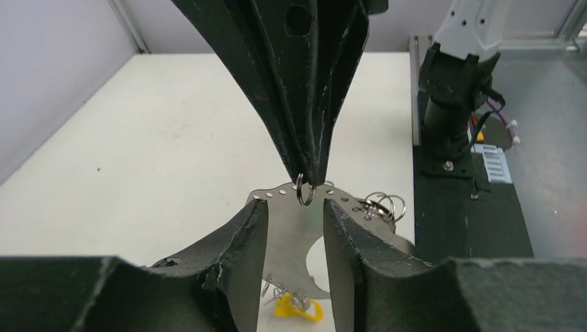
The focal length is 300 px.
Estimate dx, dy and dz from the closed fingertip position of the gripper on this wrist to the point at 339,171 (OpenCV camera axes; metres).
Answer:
(0.065, -0.014, 0.300)

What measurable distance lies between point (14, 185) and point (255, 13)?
66.6cm

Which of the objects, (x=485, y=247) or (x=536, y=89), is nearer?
(x=485, y=247)

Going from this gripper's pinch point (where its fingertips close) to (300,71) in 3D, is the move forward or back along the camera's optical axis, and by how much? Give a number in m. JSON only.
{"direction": "back", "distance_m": 0.050}

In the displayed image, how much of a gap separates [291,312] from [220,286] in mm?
300

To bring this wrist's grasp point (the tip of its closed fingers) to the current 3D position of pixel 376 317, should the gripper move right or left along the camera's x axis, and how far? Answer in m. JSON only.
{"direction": "right", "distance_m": 0.016}

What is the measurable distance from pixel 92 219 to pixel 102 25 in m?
0.531

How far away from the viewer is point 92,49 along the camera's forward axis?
70.5cm

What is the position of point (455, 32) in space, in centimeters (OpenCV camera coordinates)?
(18.6, -16.0, 35.0)

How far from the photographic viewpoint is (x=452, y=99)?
38.2 cm

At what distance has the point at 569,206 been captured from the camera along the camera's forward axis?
0.369m

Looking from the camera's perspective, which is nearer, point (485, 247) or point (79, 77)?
point (485, 247)

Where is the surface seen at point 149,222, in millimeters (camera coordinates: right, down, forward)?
(-216, 79, 436)

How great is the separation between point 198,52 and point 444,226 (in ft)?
2.455

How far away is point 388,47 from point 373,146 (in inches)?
13.91

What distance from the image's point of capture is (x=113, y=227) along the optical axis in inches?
17.28

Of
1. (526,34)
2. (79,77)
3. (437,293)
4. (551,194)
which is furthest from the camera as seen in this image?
(79,77)

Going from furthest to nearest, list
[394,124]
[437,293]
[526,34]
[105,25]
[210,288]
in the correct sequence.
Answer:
1. [105,25]
2. [526,34]
3. [394,124]
4. [210,288]
5. [437,293]

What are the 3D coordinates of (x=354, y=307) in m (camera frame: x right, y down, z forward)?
(0.013, 0.031, 0.066)

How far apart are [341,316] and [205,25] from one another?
98mm

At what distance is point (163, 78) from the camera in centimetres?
69.4

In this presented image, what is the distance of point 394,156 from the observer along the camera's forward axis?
17.87 inches

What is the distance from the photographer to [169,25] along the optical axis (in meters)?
0.781

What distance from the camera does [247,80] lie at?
107 mm

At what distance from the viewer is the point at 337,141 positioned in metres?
0.490

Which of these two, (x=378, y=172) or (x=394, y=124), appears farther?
(x=394, y=124)

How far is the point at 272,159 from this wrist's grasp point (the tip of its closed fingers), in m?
0.338
